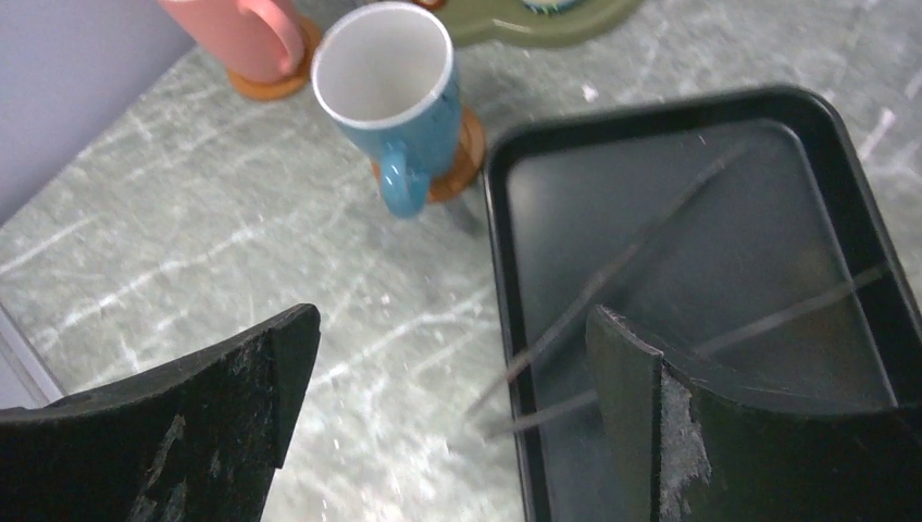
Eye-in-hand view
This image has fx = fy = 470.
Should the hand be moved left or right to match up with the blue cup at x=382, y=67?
left
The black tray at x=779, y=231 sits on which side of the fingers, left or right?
right
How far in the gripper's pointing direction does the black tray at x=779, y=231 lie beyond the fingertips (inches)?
5.4
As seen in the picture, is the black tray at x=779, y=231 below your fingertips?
No.
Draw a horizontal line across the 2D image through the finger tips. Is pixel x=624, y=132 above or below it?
Above.
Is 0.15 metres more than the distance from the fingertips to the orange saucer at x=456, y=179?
No.
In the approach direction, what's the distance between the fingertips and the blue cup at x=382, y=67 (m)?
0.214
